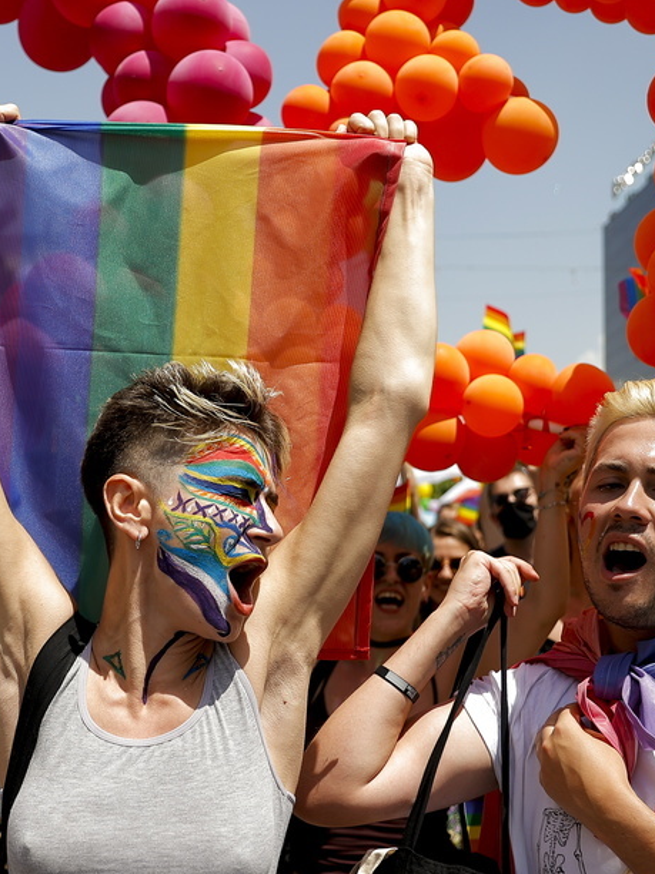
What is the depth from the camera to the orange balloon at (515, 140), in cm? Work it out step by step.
Opposite edges: (520, 96), (520, 174)
Physical size across the view ≈ 23.2 cm
Size in the image = 174 − 96 = 78 px
Focal length ≈ 1310 px
Distance = focal length × physical size ÷ size in the image = 1310 × 23.2 ÷ 78 = 389.6 cm
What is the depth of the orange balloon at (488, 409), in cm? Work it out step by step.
Opposite edges: (494, 373), (494, 438)
Physical size across the view ≈ 18.8 cm
Size in the image = 438 − 373 = 65 px
Distance = focal length × physical size ÷ size in the image = 1310 × 18.8 ÷ 65 = 378.9 cm
